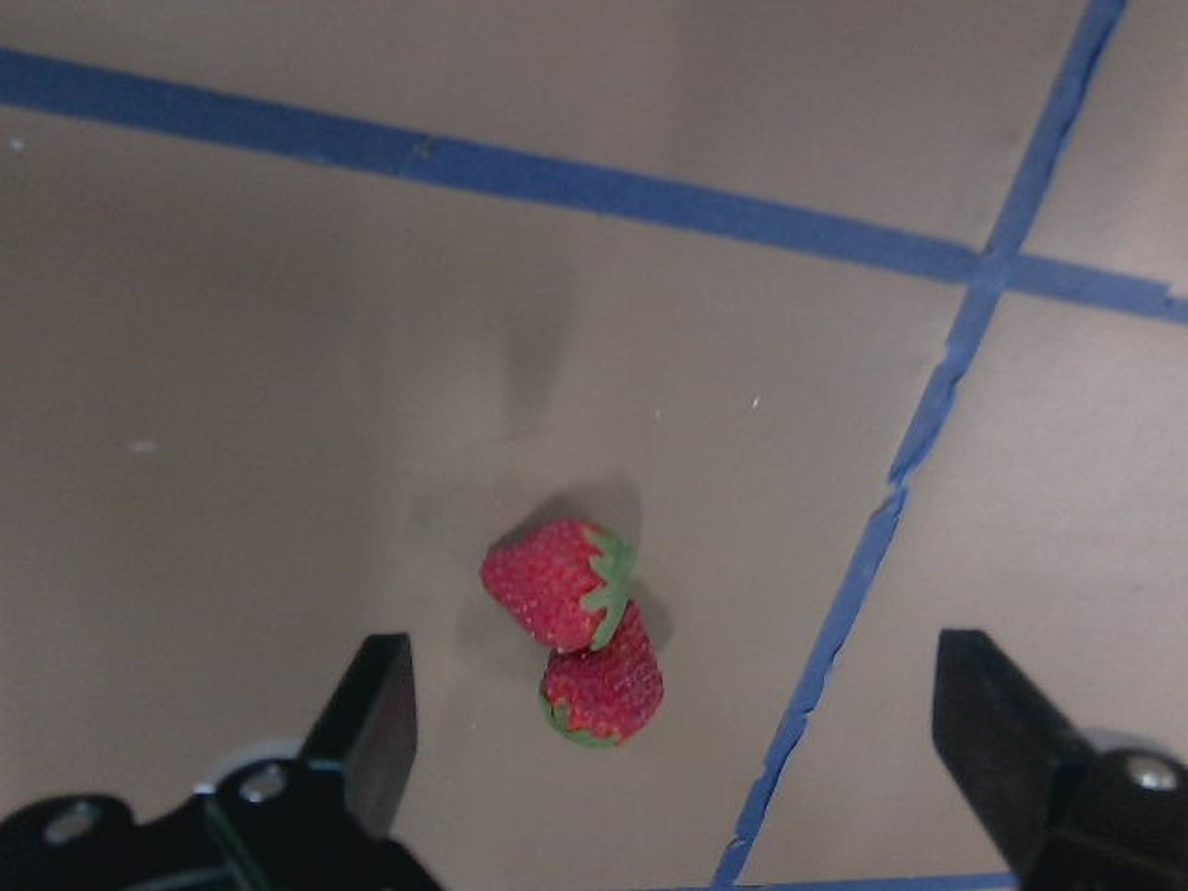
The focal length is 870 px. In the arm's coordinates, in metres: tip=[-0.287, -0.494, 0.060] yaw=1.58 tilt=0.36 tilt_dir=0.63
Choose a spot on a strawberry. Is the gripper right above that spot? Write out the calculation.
Strawberry: at (559, 576)
Spot straight below the gripper: (601, 473)
Gap right in the image ≈ -0.015 m
Gap up in the image ≈ -0.011 m
Image right, in the arm's axes = (cos(yaw), sin(yaw)) = (cos(1.58), sin(1.58)) = (-0.009, 1.000)
Image up, in the arm's axes = (-sin(yaw), cos(yaw)) = (-1.000, -0.009)
Move = gap right · image right + gap up · image up = -0.015 · (-0.009, 1.000) + (-0.011) · (-1.000, -0.009) = (0.011, -0.015) m
New position = tip + move = (-0.287, -0.494) + (0.011, -0.015) = (-0.276, -0.509) m
Length of the move = √(0.011² + (-0.015)²) = 0.019 m
Lined up (within 0.02 m)? 0.019 < 0.02, so yes
